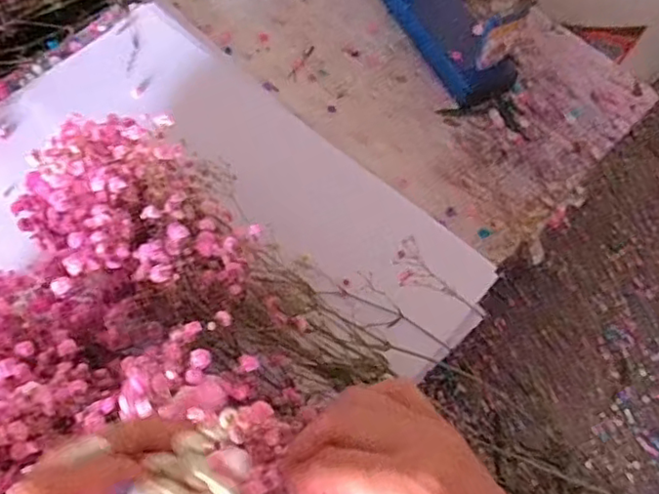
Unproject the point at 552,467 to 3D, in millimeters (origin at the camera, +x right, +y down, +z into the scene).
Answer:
(387, 382, 1109)

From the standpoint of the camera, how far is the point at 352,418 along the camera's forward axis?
306 mm

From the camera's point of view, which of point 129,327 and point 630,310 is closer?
point 129,327

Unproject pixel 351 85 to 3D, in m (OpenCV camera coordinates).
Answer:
(0.023, -0.167, 0.638)

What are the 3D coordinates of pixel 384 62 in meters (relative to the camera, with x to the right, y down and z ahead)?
(0.058, -0.195, 0.654)

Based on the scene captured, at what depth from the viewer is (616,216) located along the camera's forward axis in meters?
1.330

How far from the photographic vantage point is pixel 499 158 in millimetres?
614

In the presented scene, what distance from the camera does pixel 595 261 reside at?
4.181 ft

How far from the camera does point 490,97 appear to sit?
631mm

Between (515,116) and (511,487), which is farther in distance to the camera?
(511,487)

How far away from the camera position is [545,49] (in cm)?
67.6

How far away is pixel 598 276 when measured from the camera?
4.130 feet

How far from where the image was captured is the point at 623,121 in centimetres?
64.6

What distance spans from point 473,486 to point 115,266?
25.2cm

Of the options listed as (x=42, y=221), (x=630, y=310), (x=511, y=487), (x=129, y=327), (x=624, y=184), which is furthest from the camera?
(x=624, y=184)

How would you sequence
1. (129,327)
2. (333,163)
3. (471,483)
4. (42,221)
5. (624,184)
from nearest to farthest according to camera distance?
(471,483), (129,327), (42,221), (333,163), (624,184)

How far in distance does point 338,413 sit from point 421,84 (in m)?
0.426

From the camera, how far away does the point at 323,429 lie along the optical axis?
12.16 inches

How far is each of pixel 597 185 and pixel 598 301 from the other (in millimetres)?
265

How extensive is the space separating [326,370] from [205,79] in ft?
1.158

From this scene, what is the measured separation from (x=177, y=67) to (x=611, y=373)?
3.171ft

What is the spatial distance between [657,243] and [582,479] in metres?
0.524

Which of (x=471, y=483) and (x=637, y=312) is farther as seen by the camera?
(x=637, y=312)
